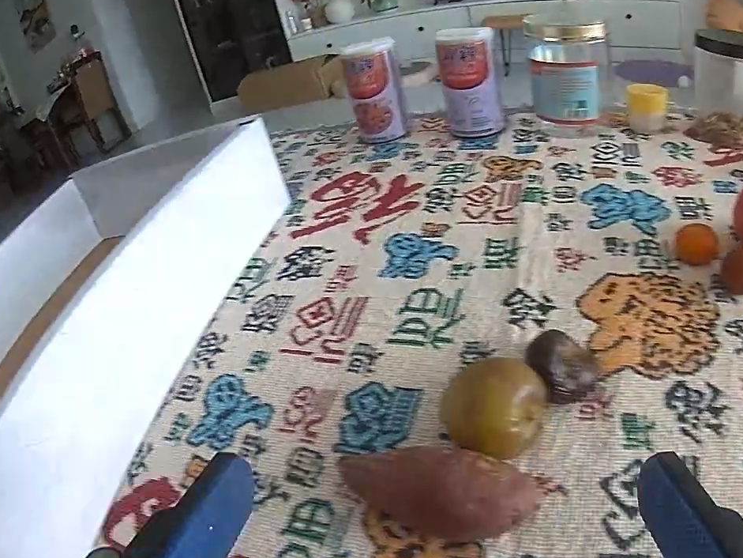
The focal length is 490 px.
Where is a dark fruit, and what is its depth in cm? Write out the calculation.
Location: (563, 366)
Endpoints: (543, 332), (584, 397)
Apparent span = √((584 - 543)² + (397 - 332)²) = 77 px
Actual span ≈ 3.8 cm
Distance from the camera = focal length · actual span / apparent span = 490 · 3.8 / 77 = 24.2 cm
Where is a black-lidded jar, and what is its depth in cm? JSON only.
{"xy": [732, 76], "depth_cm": 38.4}
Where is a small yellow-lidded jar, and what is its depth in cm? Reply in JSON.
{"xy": [647, 106], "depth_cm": 44.0}
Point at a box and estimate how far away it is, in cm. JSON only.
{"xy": [64, 345], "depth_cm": 20.2}
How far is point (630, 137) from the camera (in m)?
0.46
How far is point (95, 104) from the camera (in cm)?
294.1
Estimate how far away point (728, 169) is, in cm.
38.3
